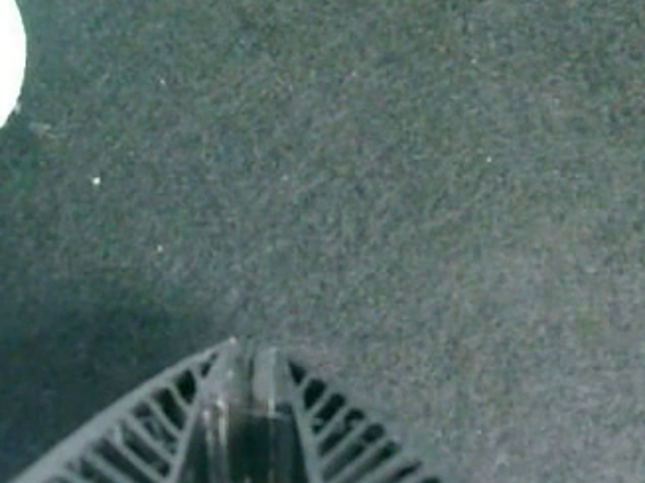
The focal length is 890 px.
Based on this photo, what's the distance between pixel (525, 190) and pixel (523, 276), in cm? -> approximately 1.7 centimetres
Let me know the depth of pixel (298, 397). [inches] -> approximately 4.7 inches
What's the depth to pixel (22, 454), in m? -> approximately 0.157 metres
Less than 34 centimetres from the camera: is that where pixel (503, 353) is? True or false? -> true
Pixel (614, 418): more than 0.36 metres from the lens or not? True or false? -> false
